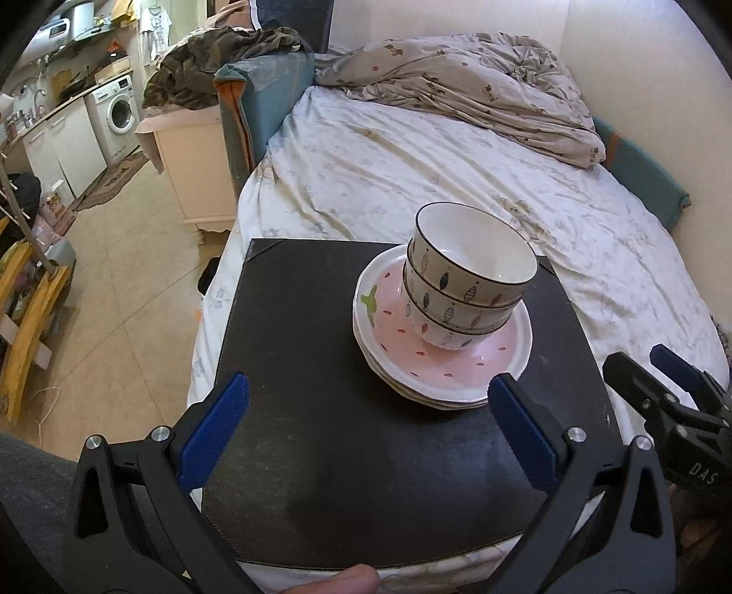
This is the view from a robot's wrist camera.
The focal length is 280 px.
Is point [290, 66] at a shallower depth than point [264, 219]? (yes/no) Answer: no
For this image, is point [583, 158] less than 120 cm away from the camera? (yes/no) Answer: yes
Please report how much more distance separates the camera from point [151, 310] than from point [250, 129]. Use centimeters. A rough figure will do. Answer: 34 cm
